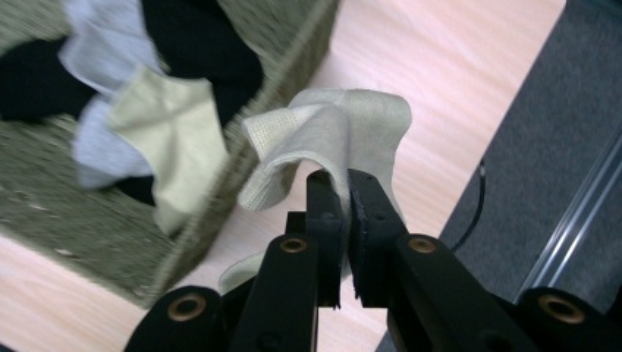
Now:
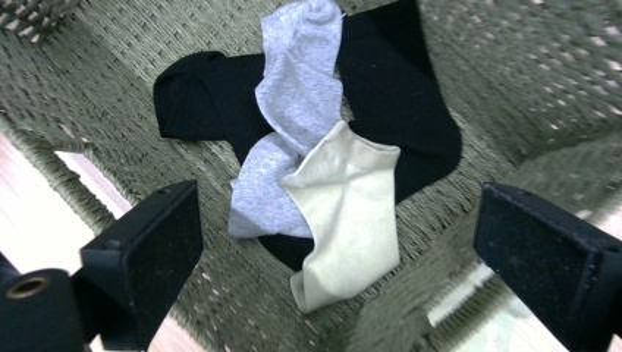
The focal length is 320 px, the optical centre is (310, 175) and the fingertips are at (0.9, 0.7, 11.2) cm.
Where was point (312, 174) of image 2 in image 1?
[129, 113]
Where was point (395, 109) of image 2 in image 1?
[199, 51]
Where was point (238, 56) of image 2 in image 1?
[60, 39]
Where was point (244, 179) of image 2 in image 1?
[81, 136]
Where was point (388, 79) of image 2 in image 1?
[187, 29]
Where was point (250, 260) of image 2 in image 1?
[119, 210]
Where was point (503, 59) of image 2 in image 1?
out of view
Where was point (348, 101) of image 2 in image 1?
[163, 55]
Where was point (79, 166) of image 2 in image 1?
out of view
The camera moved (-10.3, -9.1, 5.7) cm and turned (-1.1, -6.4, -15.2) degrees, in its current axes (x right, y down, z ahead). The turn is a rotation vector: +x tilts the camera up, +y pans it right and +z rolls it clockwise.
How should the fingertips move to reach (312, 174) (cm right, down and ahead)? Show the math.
Match in image 1: (129, 113)
Lens distortion: small
With the camera's turn undone = (129, 113) rotated by (1.1, 6.4, 15.2) degrees = (194, 71)
Parallax in x = 194 - 312 = -118 px
Pixels from centre = 194 - 310 = -116 px
Depth = (focal length * move right - pixels from centre * move ahead) / parallax = (320 * (-10.3) - (-116) * 5.7) / (-118) = (-3296 - (-661.2)) / (-118) = -2634.8 / (-118) = 22.3 cm
Right of the camera = (x - centre x) * depth / focal length = (312 - 310) * 22.3 / 320 = 0.1 cm
Down from the camera = (y - centre y) * depth / focal length = (174 - 175) * 22.3 / 320 = -0.1 cm
Offset = (right, down, depth) - fingertips = (0.1, -0.1, 22.3) - (0.9, 0.7, 11.2) = (-0.8, -0.8, 11.1) cm
Would closing now pinch that exact spot? no
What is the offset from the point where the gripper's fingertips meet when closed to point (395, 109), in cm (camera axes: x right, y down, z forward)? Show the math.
Match in image 1: (199, 51)
Lens distortion: small
With the camera's turn undone = (199, 51) rotated by (1.1, 6.4, 15.2) degrees = (273, 27)
Parallax in x = 273 - 395 = -122 px
Pixels from centre = 273 - 310 = -37 px
Depth = (focal length * move right - pixels from centre * move ahead) / parallax = (320 * (-10.3) - (-37) * 5.7) / (-122) = (-3296 - (-210.9)) / (-122) = -3085.1 / (-122) = 25.3 cm
Right of the camera = (x - centre x) * depth / focal length = (395 - 310) * 25.3 / 320 = 6.7 cm
Down from the camera = (y - centre y) * depth / focal length = (109 - 175) * 25.3 / 320 = -5.2 cm
Offset = (right, down, depth) - fingertips = (6.7, -5.2, 25.3) - (0.9, 0.7, 11.2) = (5.8, -5.9, 14.1) cm
Would closing now pinch that exact spot? no
